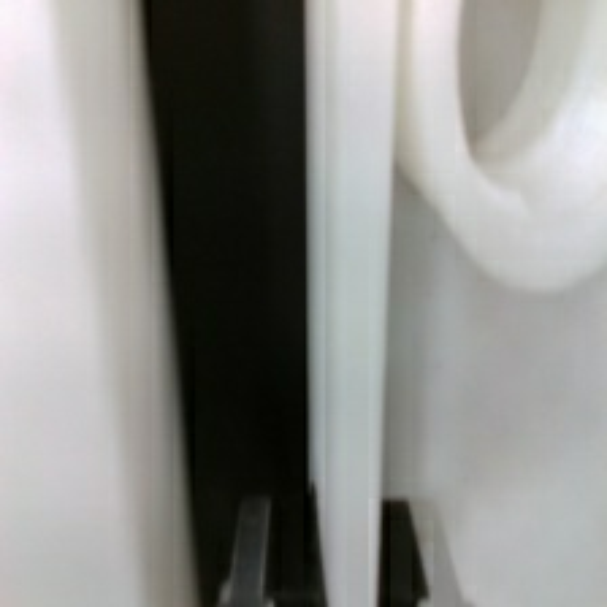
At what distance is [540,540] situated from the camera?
10.1 cm

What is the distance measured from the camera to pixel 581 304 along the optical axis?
0.291ft

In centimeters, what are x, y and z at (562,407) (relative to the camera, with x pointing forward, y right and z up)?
(9.4, 5.6, -1.3)

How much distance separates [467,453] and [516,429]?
0.036ft

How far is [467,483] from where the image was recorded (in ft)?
0.319

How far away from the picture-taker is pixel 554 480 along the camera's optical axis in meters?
0.098

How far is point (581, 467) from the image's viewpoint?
0.321 ft

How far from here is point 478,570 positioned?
0.335 feet

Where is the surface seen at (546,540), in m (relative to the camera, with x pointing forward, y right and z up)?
(0.102, 0.056, -0.032)

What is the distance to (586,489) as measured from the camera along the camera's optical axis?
0.099 meters

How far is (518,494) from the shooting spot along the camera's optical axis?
0.322 feet

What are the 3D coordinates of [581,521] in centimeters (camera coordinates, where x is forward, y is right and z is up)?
(10.1, 6.4, -3.0)

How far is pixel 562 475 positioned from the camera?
0.321 ft
